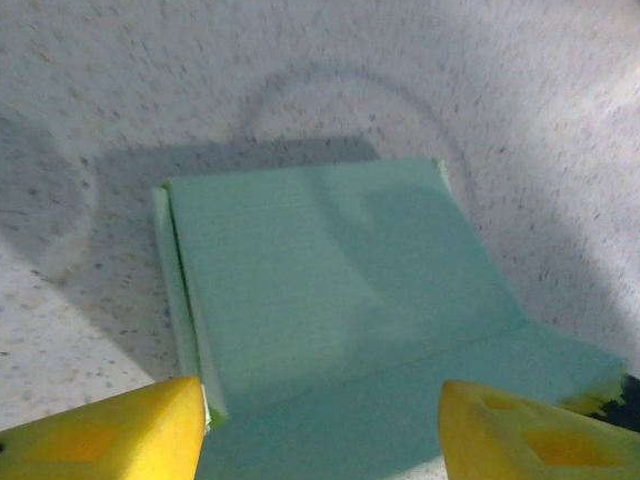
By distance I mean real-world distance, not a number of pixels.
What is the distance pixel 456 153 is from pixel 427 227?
0.365 ft

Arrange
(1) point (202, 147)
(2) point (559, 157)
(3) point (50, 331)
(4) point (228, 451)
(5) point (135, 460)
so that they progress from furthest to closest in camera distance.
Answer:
(2) point (559, 157)
(1) point (202, 147)
(3) point (50, 331)
(4) point (228, 451)
(5) point (135, 460)

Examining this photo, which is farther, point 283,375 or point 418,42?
point 418,42

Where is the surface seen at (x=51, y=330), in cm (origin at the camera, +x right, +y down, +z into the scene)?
(-12.0, 4.1, 19.0)

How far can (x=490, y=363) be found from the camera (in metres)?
0.173

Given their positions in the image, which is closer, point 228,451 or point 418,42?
point 228,451

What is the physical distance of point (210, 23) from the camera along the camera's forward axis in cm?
25.0

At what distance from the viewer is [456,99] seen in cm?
31.3

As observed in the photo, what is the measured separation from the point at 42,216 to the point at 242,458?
148 millimetres

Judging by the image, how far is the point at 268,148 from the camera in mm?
248

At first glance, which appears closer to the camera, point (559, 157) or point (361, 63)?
point (361, 63)

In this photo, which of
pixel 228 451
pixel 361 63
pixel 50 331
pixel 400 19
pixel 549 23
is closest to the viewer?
pixel 228 451

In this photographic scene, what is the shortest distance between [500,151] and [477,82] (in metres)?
0.055

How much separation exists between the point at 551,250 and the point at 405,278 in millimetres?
182

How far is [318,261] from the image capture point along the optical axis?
0.616ft

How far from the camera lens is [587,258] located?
0.333m

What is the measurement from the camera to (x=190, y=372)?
0.206 m

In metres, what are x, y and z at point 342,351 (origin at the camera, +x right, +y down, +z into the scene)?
(0.009, 0.044, 0.169)

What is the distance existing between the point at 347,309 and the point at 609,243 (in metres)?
0.278

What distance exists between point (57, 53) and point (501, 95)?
0.971 ft

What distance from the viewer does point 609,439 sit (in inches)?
2.54

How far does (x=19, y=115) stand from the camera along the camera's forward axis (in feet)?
0.663

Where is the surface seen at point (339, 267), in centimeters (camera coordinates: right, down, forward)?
(0.8, 1.2, 18.9)
